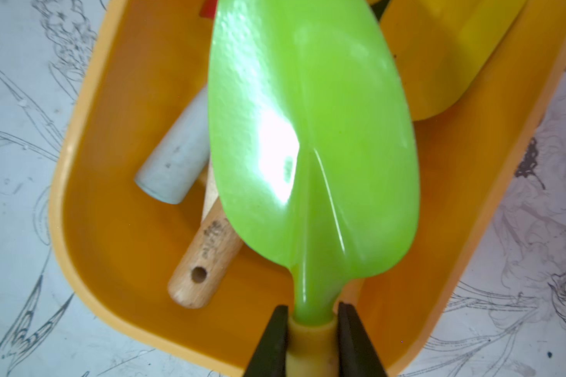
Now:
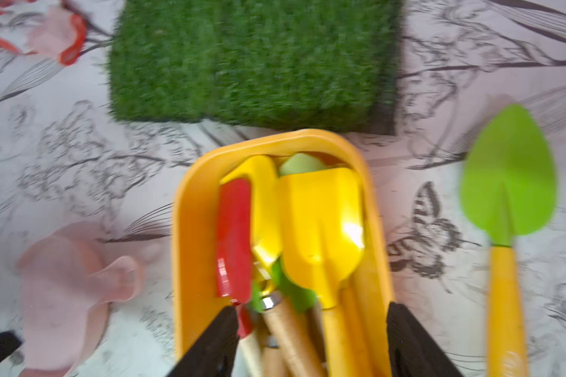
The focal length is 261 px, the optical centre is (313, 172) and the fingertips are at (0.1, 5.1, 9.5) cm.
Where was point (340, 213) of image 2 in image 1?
[469, 21]
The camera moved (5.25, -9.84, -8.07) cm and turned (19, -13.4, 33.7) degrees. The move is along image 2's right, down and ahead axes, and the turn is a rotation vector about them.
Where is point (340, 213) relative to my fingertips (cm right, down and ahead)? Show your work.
Same point in image 1: (469, 21)
Lens distortion: small
With the camera's turn undone = (469, 21) rotated by (-19, 13.4, -33.7) degrees = (436, 35)
Parallax in y = 35 − 213 = -178 px
Pixels from centre = 35 − 172 = -137 px
Depth = (focal length × move down − pixels from centre × move ahead) ÷ parallax = (261 × (-9.84) − (-137) × (-8.07)) ÷ (-178) = (-2568.24 − 1105.59) ÷ (-178) = -3673.83 ÷ (-178) = 20.6 cm
Right of the camera ≈ 2.1 cm
Down from the camera ≈ 3.0 cm
From the fingertips = (right, down, depth) − fingertips = (2.1, 3.0, 20.6) − (0.1, 5.1, 9.5) = (2.0, -2.1, 11.1) cm
Between the fingers? no
